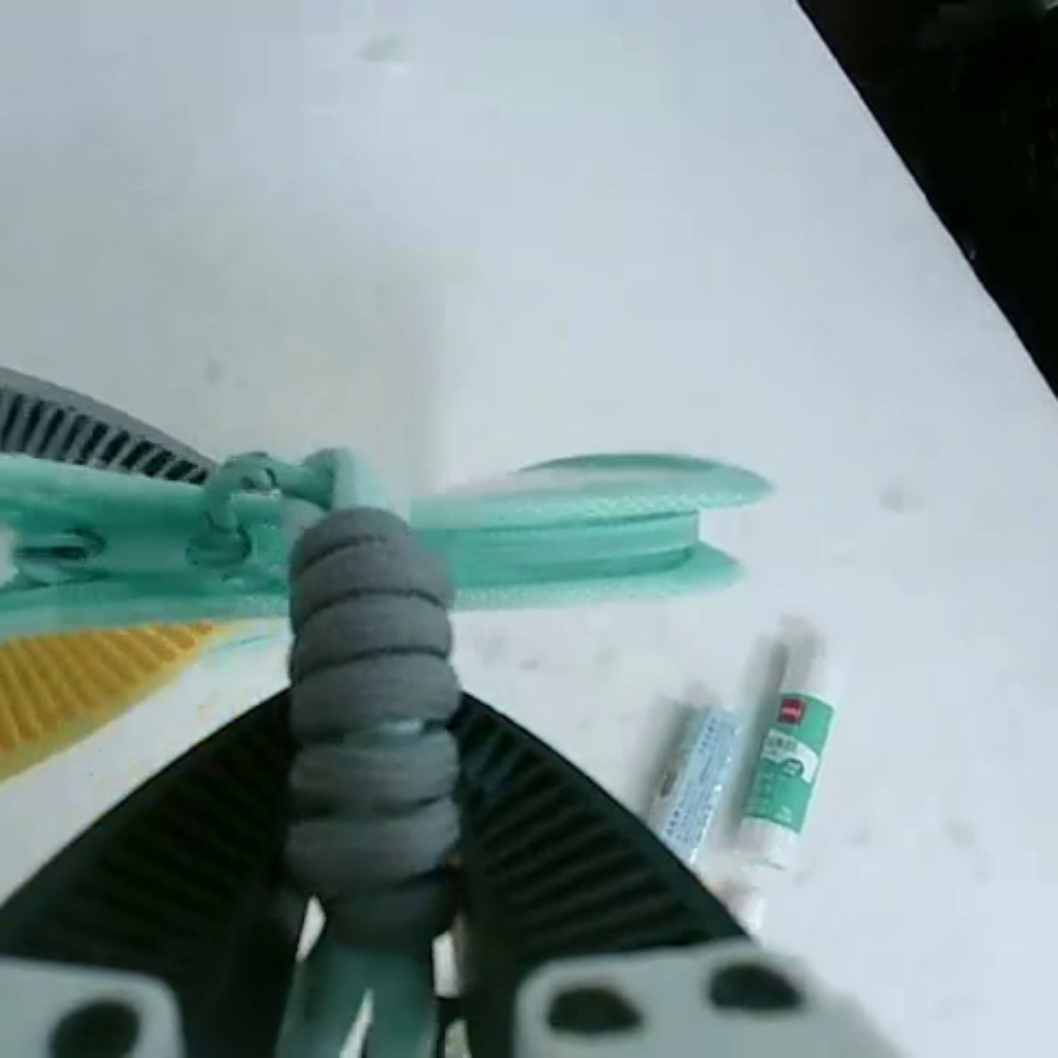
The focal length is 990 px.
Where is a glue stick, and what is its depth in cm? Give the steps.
Pixel: (790, 761)
Endpoints: (762, 863), (819, 643)
Size in the image = sqrt((819 - 762)**2 + (863 - 643)**2) = 227 px
Physical size ~ 8.8 cm
Depth = focal length * physical size / size in the image = 990 * 8.8 / 227 = 38.4 cm
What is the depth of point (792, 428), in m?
0.412
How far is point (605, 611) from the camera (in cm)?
37.1
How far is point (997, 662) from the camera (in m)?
0.410
